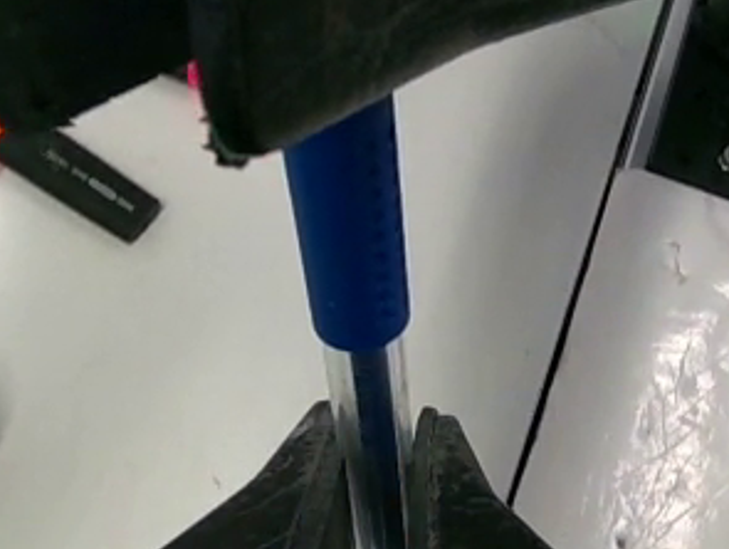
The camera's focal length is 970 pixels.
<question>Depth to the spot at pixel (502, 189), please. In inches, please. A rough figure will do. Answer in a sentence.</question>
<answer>Along the camera's viewing axis, the spot at pixel (502, 189) is 17 inches out.</answer>
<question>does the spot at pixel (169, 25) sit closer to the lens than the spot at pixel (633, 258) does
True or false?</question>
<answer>true</answer>
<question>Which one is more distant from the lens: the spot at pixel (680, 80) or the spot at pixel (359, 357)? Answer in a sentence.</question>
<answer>Between the spot at pixel (680, 80) and the spot at pixel (359, 357), the object deeper in the scene is the spot at pixel (680, 80).</answer>
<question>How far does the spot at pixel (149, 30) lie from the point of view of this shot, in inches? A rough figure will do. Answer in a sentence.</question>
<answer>The camera's distance to the spot at pixel (149, 30) comes out to 3 inches.</answer>
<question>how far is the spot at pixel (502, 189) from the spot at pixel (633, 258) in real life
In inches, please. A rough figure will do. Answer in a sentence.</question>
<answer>The segment joining the spot at pixel (633, 258) and the spot at pixel (502, 189) has a length of 3 inches.</answer>
